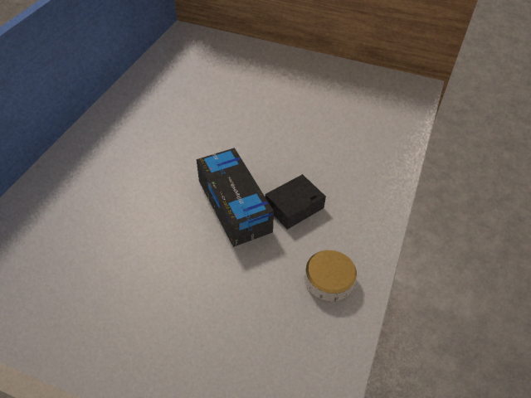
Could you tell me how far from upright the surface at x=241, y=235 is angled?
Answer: About 0 degrees
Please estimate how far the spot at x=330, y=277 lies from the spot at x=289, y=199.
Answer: About 0.179 m
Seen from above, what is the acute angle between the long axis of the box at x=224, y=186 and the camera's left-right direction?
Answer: About 65 degrees
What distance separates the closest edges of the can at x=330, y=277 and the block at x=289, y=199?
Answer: About 0.087 m
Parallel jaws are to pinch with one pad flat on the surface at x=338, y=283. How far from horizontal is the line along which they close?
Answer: About 90 degrees
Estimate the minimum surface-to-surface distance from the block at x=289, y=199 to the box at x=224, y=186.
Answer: About 0.014 m
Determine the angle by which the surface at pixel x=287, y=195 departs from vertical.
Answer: About 90 degrees
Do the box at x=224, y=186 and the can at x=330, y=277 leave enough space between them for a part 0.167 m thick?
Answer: No
